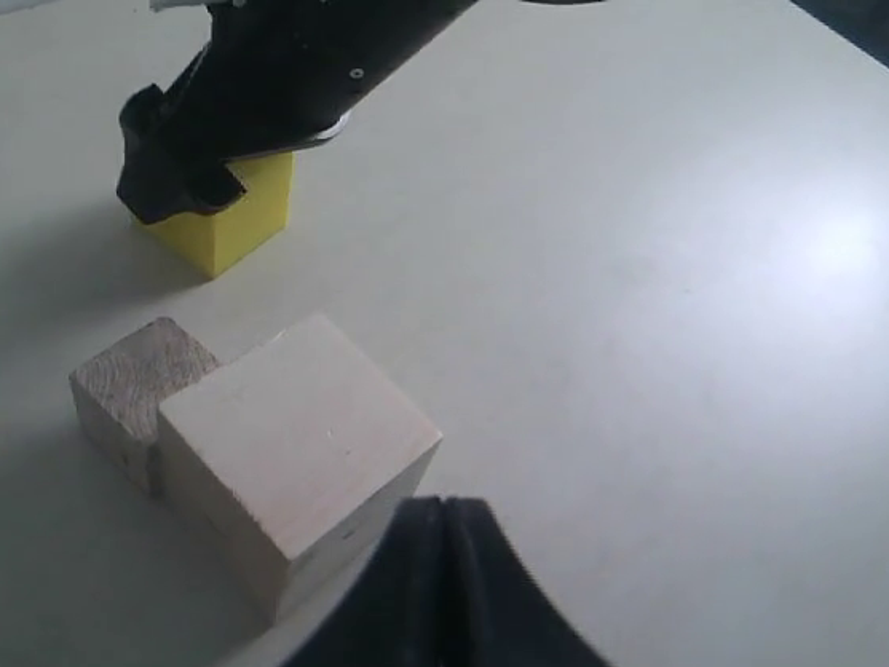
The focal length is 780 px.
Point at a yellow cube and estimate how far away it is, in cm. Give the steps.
Location: (216, 240)
Edge pixels: (179, 253), (292, 169)
Span in pixels = sqrt((292 - 179)^2 + (253 - 169)^2) = 141 px
Real span ≈ 7.6 cm
Depth = focal length * real span / span in pixels = 780 * 7.6 / 141 = 42.0 cm
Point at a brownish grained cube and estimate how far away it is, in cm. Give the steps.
Location: (120, 386)
Edge pixels: (101, 448), (202, 346)
Span in pixels = sqrt((202 - 101)^2 + (448 - 346)^2) = 144 px
Real span ≈ 6.3 cm
Depth = focal length * real span / span in pixels = 780 * 6.3 / 144 = 34.1 cm
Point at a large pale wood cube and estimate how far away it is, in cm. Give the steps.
Location: (294, 447)
Edge pixels: (203, 529), (381, 373)
Span in pixels = sqrt((381 - 203)^2 + (529 - 373)^2) = 237 px
Real span ≈ 9.7 cm
Depth = focal length * real span / span in pixels = 780 * 9.7 / 237 = 31.9 cm
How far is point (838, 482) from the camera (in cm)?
45.1
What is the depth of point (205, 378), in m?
0.305
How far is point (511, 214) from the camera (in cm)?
51.4
